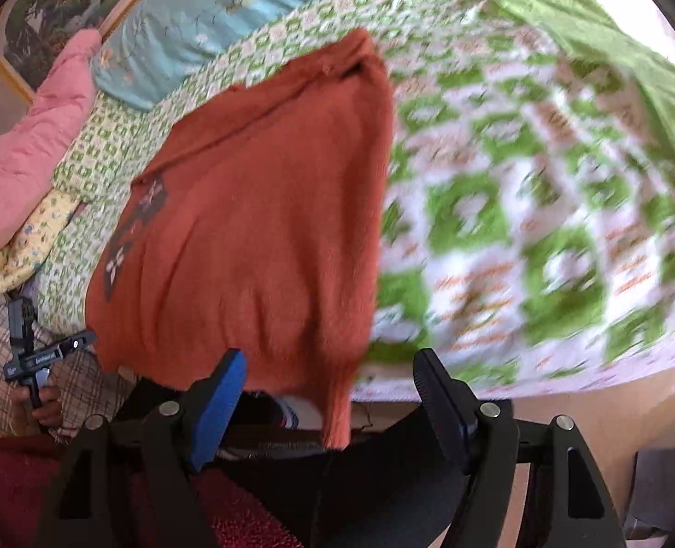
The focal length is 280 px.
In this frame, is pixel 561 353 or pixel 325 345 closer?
pixel 561 353

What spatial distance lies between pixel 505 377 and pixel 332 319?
0.264 ft

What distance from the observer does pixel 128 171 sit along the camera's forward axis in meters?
0.559

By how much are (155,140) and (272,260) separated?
66.2 cm

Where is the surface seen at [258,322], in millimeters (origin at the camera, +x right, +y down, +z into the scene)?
(-41, 25, 144)

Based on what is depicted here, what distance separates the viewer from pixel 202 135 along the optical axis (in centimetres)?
31.8

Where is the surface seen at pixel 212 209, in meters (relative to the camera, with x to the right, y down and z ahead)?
(-0.096, -0.050, 0.200)

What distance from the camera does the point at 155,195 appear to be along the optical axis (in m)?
0.286

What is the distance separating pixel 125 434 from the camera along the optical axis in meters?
0.058

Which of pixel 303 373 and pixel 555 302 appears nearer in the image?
pixel 555 302

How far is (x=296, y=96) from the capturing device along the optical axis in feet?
0.826

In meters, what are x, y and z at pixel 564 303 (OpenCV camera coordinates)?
(0.090, 0.011, 0.085)

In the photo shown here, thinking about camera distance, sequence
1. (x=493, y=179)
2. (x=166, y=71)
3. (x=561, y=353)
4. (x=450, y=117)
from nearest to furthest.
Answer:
(x=561, y=353) < (x=493, y=179) < (x=450, y=117) < (x=166, y=71)

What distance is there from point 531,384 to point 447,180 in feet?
0.334

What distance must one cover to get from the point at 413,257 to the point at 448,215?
25 millimetres

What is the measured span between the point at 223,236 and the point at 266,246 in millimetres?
42

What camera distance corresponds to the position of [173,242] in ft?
0.649

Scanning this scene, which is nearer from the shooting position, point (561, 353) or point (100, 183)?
point (561, 353)

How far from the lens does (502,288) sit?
0.328ft

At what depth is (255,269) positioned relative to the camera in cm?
15.5

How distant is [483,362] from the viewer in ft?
0.334

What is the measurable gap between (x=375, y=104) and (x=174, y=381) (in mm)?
245

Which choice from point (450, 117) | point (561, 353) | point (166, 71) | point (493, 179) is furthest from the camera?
point (166, 71)
